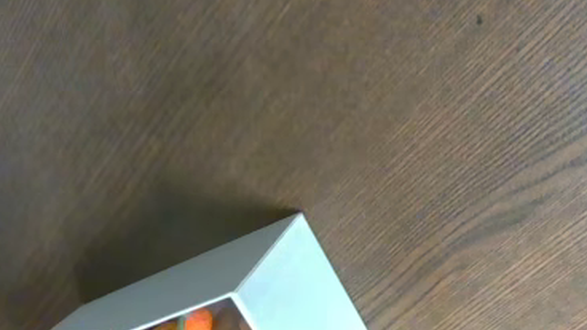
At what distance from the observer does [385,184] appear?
286mm

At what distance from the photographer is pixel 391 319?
1.018 ft

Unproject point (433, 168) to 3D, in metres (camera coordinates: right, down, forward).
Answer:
(0.076, 0.002, 0.275)

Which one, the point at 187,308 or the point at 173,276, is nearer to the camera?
the point at 187,308

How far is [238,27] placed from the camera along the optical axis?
289 mm

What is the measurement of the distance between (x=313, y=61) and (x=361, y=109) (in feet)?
0.12

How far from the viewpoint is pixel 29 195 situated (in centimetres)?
37.3

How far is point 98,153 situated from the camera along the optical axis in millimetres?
345

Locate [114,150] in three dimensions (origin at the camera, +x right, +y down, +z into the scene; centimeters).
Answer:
(-11.0, -0.9, 34.0)

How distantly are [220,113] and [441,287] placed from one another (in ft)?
0.54

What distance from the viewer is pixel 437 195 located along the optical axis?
0.28 m

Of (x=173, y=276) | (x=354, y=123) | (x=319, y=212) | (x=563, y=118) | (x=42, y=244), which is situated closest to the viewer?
(x=563, y=118)

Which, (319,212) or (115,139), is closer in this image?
(319,212)

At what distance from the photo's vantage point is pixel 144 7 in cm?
30.3

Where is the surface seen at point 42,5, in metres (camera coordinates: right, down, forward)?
(-0.146, -0.094, 0.325)

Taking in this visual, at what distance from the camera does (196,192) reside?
1.077 feet

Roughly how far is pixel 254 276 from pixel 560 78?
0.576 ft

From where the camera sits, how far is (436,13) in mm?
251

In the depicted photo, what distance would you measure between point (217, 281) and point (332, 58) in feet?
0.42

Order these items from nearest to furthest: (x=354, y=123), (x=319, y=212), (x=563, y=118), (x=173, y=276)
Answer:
(x=563, y=118), (x=354, y=123), (x=319, y=212), (x=173, y=276)

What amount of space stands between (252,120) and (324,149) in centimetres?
4.5

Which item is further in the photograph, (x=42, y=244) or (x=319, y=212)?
(x=42, y=244)

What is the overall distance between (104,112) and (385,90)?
0.17 meters
